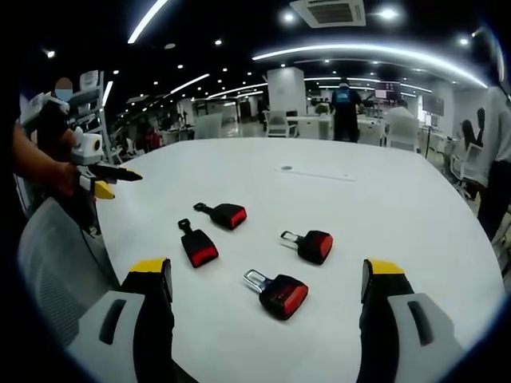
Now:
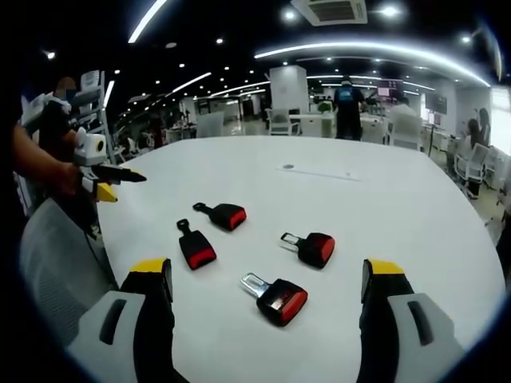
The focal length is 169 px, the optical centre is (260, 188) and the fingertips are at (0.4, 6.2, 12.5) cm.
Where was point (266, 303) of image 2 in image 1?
[268, 297]
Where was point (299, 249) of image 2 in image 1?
[299, 246]
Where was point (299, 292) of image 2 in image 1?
[299, 286]
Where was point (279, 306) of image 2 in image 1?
[281, 300]
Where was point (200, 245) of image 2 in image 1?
[202, 243]
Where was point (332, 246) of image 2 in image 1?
[330, 244]
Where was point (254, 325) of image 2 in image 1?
[255, 321]
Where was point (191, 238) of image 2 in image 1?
[192, 237]
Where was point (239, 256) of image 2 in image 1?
[240, 254]
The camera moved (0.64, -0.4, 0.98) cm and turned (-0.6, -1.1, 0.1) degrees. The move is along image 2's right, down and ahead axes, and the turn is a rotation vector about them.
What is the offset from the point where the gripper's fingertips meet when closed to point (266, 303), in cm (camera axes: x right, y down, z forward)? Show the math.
In image 1: (268, 297)
Lens distortion: too large to triangulate
Estimated depth ≈ 16.0 cm
Right of the camera ≈ 0.7 cm
Down from the camera ≈ 13.2 cm
Offset = (right, down, depth) − fingertips = (0.7, 13.2, 16.0) − (0.4, 6.2, 12.5) = (0.3, 7.0, 3.5) cm
Would the fingertips close on that exact spot? no
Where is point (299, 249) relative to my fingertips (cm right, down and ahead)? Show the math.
In image 1: (299, 246)
Lens distortion: small
With the camera's turn undone = (299, 246) rotated by (0.6, 1.1, -0.1) degrees = (302, 244)
Parallax in y = 244 − 249 = -5 px, too small to triangulate
Estimated depth ≈ 23.9 cm
Right of the camera ≈ 6.0 cm
Down from the camera ≈ 9.3 cm
Offset = (right, down, depth) − fingertips = (6.0, 9.3, 23.9) − (0.4, 6.2, 12.5) = (5.6, 3.1, 11.4) cm
Would the fingertips close on that exact spot? no
